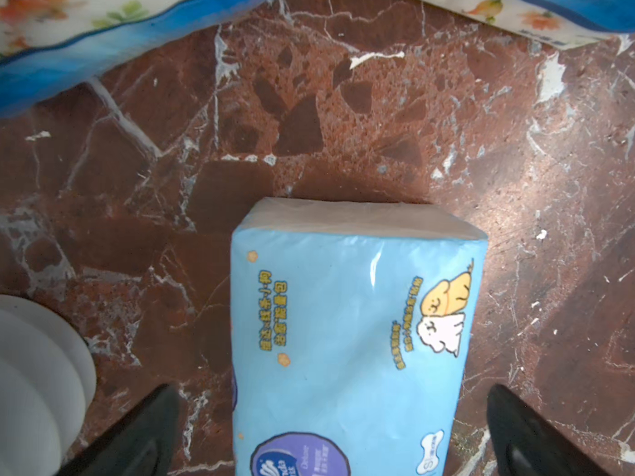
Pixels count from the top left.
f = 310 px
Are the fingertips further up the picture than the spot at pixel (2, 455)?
yes
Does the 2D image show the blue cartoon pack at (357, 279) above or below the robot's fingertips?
above
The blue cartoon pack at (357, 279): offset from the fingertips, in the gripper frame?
right 0.008 m, then up 0.023 m, then forward 0.028 m
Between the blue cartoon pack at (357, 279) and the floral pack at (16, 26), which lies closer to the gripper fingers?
the blue cartoon pack
